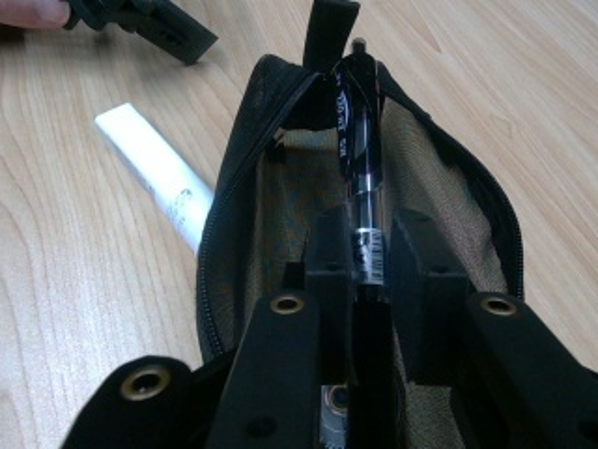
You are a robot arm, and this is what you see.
Depth of the black pen at pixel (355, 141) from the viewer?
Roughly 12 centimetres
The spot at (499, 163) is how far from the camera?
Roughly 24 centimetres
Camera-to-spot at (333, 266) range?
Roughly 8 centimetres
How far off is the spot at (567, 341) from whoever took this picture?
Roughly 18 centimetres
